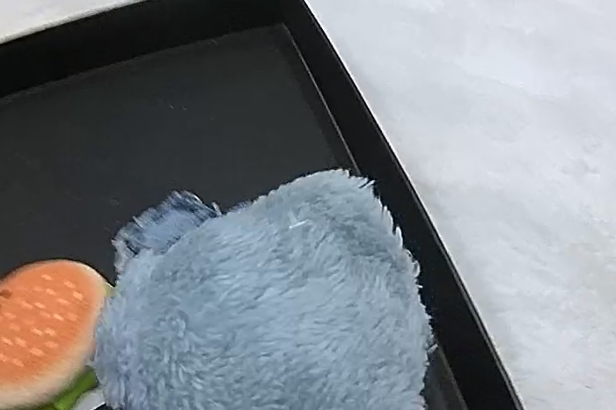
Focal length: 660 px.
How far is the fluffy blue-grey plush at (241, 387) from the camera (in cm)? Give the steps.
Physical span ~ 6.1 cm
Edges: (114, 406), (426, 361)
Apparent span = sqrt((426 - 114)**2 + (406 - 361)**2) = 315 px
Depth = focal length * physical span / apparent span = 660 * 6.1 / 315 = 12.8 cm
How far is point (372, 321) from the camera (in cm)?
12.0
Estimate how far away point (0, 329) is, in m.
0.195
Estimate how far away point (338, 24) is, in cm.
33.3
